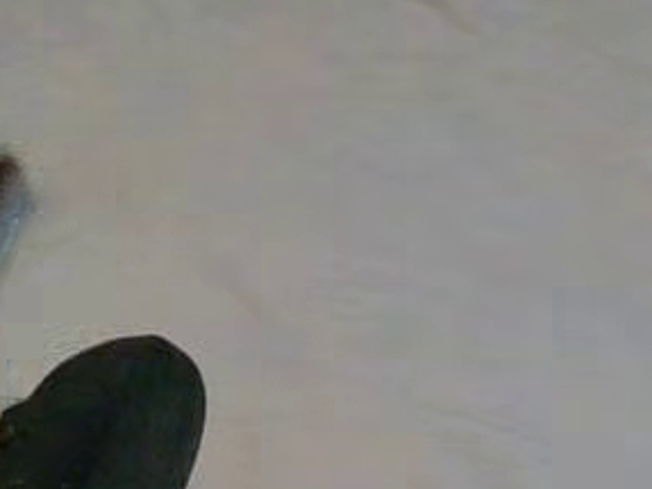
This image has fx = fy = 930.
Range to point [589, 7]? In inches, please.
~25 inches

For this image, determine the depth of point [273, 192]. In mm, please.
~458 millimeters

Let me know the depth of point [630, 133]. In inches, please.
~20 inches

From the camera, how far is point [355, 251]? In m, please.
~0.42 meters

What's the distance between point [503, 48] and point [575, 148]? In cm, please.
~13 centimeters

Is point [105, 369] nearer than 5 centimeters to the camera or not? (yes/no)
No

